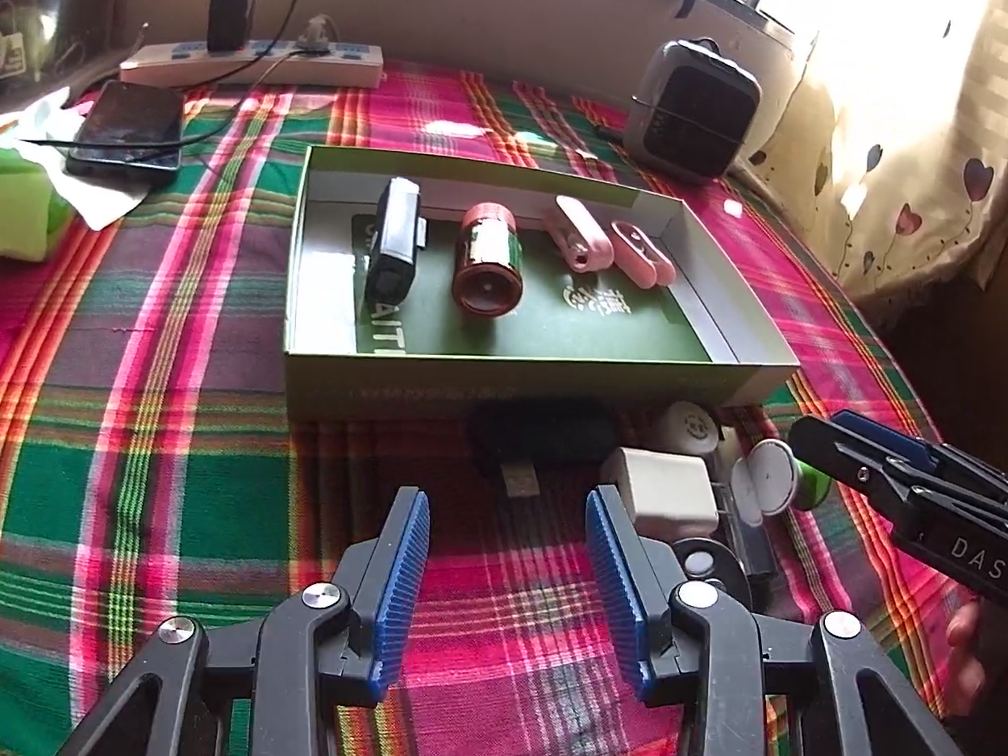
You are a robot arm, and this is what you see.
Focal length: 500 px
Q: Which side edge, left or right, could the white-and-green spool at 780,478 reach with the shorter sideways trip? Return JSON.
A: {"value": "right"}
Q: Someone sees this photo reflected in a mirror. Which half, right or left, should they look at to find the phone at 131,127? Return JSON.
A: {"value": "right"}
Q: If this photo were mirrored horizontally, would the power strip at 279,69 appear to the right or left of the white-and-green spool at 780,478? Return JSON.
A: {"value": "right"}
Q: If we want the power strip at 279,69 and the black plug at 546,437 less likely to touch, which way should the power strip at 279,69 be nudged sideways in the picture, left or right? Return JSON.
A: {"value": "left"}
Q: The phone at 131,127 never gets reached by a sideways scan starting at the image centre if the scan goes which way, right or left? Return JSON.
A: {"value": "right"}
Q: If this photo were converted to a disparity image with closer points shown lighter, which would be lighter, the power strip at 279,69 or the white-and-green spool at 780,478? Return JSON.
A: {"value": "the white-and-green spool"}
